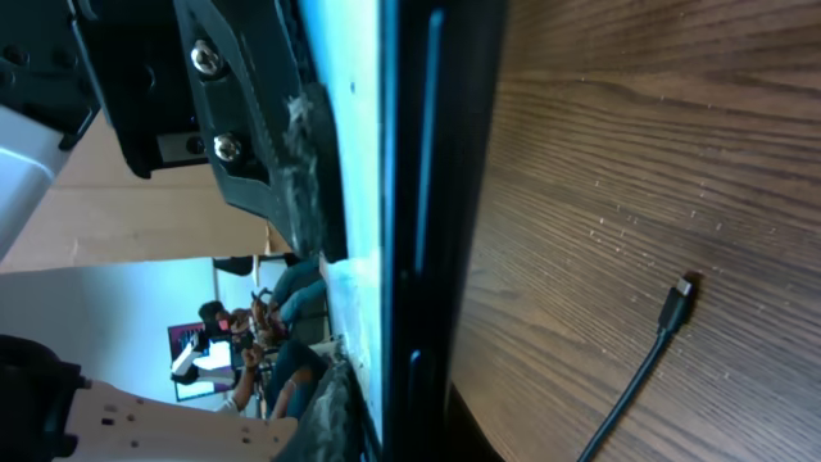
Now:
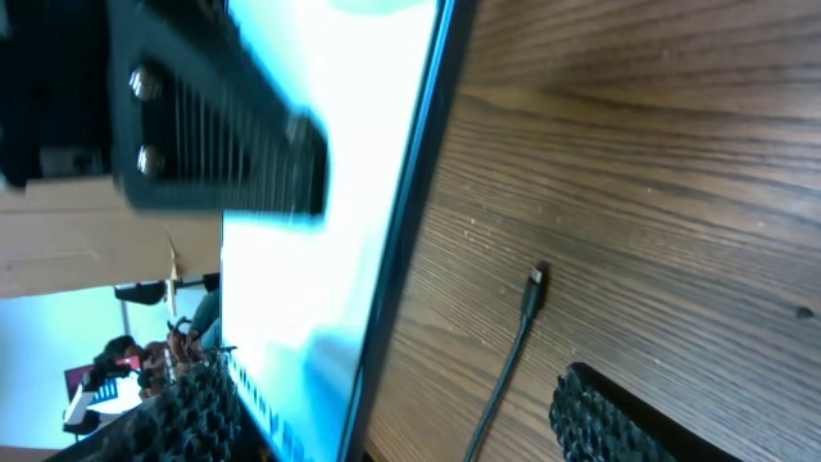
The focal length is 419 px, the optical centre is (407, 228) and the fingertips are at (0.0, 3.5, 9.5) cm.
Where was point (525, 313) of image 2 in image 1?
[665, 326]
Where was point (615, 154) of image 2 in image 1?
[812, 154]
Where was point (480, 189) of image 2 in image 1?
[614, 186]
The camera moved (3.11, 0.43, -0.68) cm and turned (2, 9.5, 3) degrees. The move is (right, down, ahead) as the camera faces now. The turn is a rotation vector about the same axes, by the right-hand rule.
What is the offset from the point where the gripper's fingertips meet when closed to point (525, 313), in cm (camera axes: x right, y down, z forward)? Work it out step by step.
Same point in image 1: (665, 326)
Lens distortion: small
Corrected for the turn = (665, 326) rotated by (-2, -9.5, -3) degrees = (584, 322)
Shift in x = 584 - 525 = 59 px
Pixels from centre = 584 - 407 = 177 px
Depth = (focal length * move right - pixels from centre * move ahead) / shift = (419 * 3.11 - 177 * (-0.68)) / 59 = (1303.09 - (-120.36)) / 59 = 1423.45 / 59 = 24.1 cm
Right of the camera = (x - centre x) * depth / focal length = (525 - 407) * 24.1 / 419 = 6.8 cm
Down from the camera = (y - centre y) * depth / focal length = (313 - 228) * 24.1 / 419 = 4.9 cm
From the fingertips = (right, down, depth) - fingertips = (6.8, 4.9, 24.1) - (0.0, 3.5, 9.5) = (6.8, 1.4, 14.6) cm
Between the fingers? no
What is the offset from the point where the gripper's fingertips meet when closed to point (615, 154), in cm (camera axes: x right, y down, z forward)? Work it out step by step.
Same point in image 1: (812, 154)
Lens distortion: small
Corrected for the turn = (812, 154) rotated by (-2, -9.5, -3) degrees = (690, 161)
Shift in x = 690 - 615 = 75 px
Pixels from centre = 690 - 407 = 283 px
Depth = (focal length * move right - pixels from centre * move ahead) / shift = (419 * 3.11 - 283 * (-0.68)) / 75 = (1303.09 - (-192.44)) / 75 = 1495.53 / 75 = 19.9 cm
Right of the camera = (x - centre x) * depth / focal length = (615 - 407) * 19.9 / 419 = 9.9 cm
Down from the camera = (y - centre y) * depth / focal length = (154 - 228) * 19.9 / 419 = -3.5 cm
From the fingertips = (right, down, depth) - fingertips = (9.9, -3.5, 19.9) - (0.0, 3.5, 9.5) = (9.9, -7.0, 10.4) cm
Between the fingers? no
